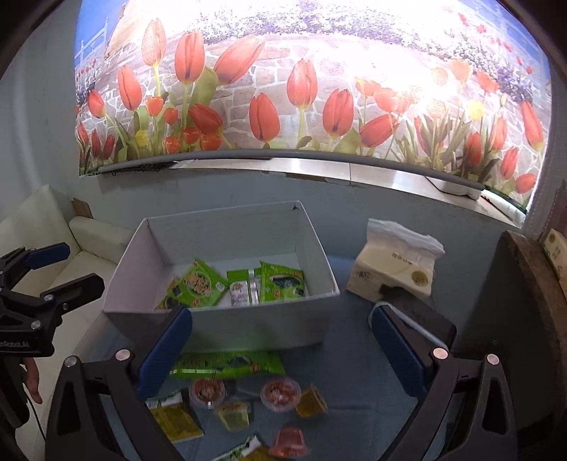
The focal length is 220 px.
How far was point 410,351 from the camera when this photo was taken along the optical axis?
6.7cm

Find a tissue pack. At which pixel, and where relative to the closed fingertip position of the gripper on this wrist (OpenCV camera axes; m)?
[397, 266], offset (0.180, -0.004, 0.170)

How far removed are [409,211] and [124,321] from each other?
0.550 m

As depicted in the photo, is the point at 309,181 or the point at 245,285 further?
the point at 309,181

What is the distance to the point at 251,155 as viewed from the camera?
1.387ft

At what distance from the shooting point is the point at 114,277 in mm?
232

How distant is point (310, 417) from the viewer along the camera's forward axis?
0.207m

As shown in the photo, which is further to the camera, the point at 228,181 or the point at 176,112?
the point at 228,181

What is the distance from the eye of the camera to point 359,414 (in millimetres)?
203

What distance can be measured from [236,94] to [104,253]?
907mm

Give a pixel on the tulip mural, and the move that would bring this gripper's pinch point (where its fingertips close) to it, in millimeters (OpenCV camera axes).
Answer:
(301, 89), offset (40, -322, 195)

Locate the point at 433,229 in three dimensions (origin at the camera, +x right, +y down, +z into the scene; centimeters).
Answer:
(36.7, -3.6, 42.3)

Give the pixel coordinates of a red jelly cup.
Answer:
(290, 440)

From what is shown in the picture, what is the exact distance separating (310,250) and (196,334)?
20.0cm

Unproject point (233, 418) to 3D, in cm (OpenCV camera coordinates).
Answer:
(-5.2, 19.7, 18.6)

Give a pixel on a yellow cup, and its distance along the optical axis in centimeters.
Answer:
[311,403], 20.1 centimeters

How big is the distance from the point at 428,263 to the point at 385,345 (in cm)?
26.5

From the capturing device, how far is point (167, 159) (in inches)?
17.72

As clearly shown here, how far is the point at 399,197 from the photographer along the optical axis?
0.413 metres

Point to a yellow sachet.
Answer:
(175, 420)

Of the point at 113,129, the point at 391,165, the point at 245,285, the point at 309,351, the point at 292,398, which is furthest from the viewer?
the point at 113,129

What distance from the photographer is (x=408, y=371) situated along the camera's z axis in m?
0.065

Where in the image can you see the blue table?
[340,358]
